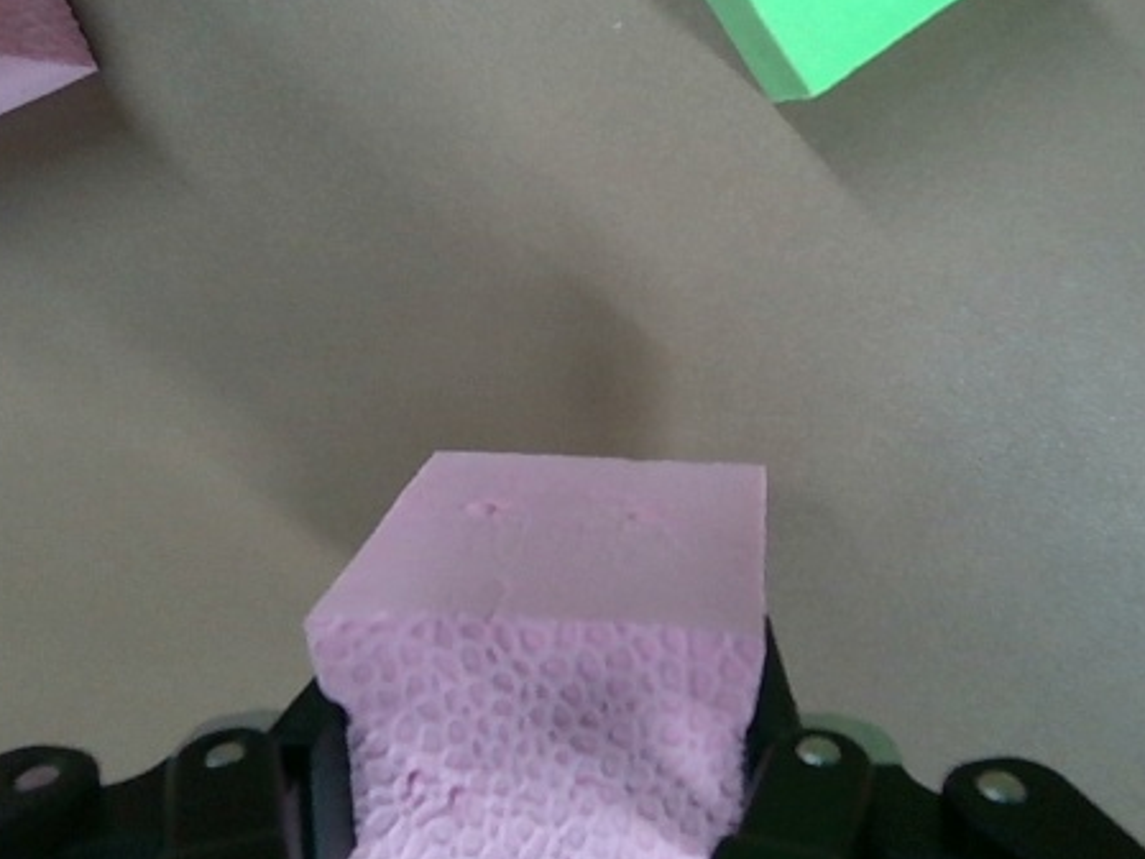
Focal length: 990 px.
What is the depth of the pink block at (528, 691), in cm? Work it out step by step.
Actual size ≈ 5.6 cm
Edge pixels: (325, 691), (755, 691)
Size in the image = 755 − 325 = 430 px
Depth = focal length × actual size / size in the image = 990 × 5.6 / 430 = 12.9 cm
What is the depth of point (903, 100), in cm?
20.4
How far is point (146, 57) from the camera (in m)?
0.211
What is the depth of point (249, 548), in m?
0.232
